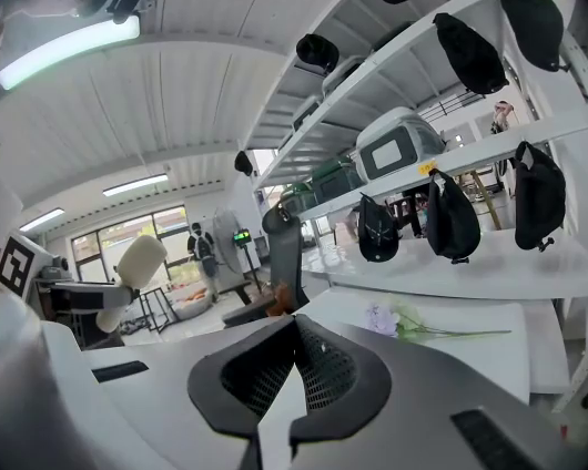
Could you tell me how far apart the spot at pixel (314, 389) and the spot at pixel (378, 151) really are? Tell me briefly. Just about 2.4 ft.
Give the pixel coordinates of the fan. (226, 243)
Kindly provide the distance between the spot at pixel (149, 329) and the spot at pixel (311, 363). Tell me briefly. 12.7 ft
